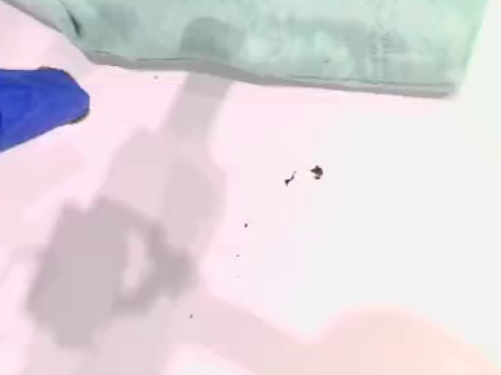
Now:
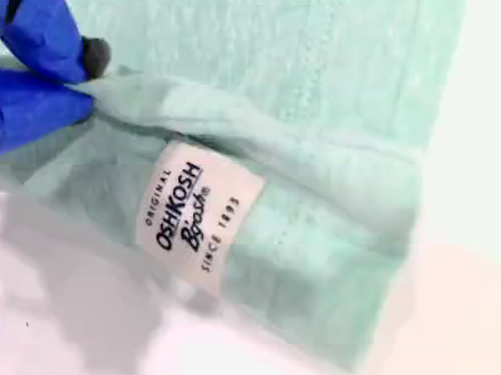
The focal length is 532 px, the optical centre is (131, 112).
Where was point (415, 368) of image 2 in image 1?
out of view
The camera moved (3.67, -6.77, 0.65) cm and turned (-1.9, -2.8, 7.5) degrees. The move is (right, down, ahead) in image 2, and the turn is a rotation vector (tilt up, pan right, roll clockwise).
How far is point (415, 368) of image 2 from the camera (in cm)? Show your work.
Same point in image 1: out of view, so can't triangulate
Depth ≈ 8.1 cm
